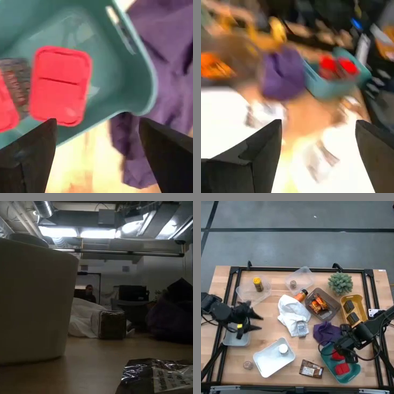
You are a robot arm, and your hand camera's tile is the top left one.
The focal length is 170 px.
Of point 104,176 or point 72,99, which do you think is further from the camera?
point 104,176

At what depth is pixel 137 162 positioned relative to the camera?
23.4 centimetres

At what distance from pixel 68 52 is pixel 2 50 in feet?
0.383

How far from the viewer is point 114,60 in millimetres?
216

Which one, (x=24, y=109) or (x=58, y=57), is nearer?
(x=58, y=57)

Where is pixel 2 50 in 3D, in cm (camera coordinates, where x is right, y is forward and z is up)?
(-11.7, 20.4, 5.7)

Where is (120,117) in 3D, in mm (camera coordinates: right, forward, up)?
(30, 223, -26)

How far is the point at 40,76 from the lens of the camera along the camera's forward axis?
0.464 ft

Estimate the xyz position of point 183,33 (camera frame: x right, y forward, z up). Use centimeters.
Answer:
(7.6, 16.0, 5.5)

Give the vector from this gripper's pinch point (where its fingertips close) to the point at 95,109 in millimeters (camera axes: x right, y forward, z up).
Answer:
(-3, 111, 3)

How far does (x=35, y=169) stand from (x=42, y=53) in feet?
0.317

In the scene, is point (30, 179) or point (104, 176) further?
point (104, 176)

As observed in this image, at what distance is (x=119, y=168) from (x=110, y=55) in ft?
0.539

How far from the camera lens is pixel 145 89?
162 mm

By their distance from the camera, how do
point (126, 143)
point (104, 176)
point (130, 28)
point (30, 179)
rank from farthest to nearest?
1. point (104, 176)
2. point (126, 143)
3. point (130, 28)
4. point (30, 179)

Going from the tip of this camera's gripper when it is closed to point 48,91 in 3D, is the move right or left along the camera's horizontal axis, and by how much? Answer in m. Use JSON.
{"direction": "left", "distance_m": 0.041}

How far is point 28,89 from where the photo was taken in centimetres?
20.0

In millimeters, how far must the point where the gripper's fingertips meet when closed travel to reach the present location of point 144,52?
71

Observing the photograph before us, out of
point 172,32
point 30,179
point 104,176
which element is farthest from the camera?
point 104,176

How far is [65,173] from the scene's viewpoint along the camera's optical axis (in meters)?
0.268

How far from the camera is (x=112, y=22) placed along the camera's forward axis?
0.160 m

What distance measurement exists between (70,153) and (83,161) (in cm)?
2.4

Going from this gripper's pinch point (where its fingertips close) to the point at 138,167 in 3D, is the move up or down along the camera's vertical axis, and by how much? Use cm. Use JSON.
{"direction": "down", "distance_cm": 7.6}

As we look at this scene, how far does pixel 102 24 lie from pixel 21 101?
0.398 ft

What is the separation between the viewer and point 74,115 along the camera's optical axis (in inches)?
5.91

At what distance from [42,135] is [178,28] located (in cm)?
14.7

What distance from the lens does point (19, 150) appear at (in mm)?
62
